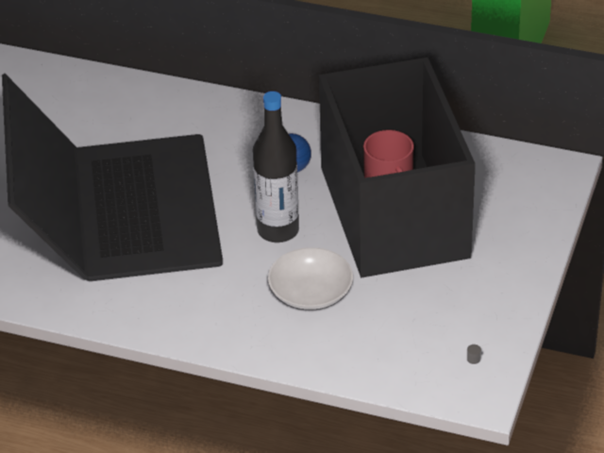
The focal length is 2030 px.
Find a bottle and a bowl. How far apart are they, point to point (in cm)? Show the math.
Bottle: pixel (276, 176), depth: about 350.2 cm
Bowl: pixel (310, 277), depth: about 353.3 cm
Difference in the image plane: about 18.5 cm
Depth difference = 353.3 - 350.2 = 3.1 cm
Straight-line distance = sqrt(difference in the image plane^2 + depth difference^2) = sqrt(18.5^2 + 3.1^2) = 18.8 cm
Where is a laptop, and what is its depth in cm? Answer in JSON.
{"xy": [110, 196], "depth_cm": 369.0}
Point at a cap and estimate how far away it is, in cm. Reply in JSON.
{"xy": [474, 354], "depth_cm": 336.0}
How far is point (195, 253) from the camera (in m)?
3.58
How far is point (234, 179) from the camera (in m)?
3.73
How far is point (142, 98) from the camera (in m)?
3.92
